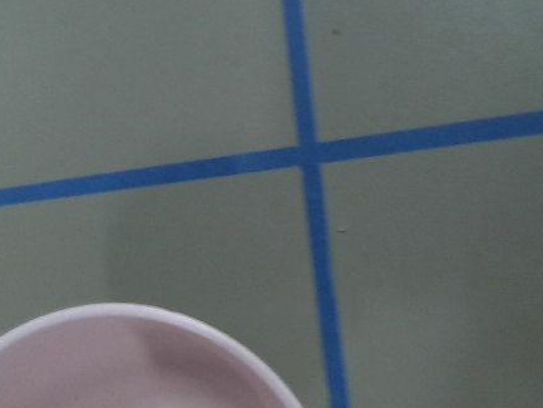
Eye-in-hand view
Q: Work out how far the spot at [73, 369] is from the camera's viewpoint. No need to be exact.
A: 19 centimetres
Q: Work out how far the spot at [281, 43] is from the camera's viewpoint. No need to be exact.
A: 29 centimetres
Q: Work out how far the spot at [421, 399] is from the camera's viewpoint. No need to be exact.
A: 26 centimetres
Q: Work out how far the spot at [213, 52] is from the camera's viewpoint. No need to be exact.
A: 29 centimetres
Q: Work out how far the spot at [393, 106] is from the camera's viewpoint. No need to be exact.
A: 27 centimetres
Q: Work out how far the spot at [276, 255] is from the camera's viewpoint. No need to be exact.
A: 28 centimetres
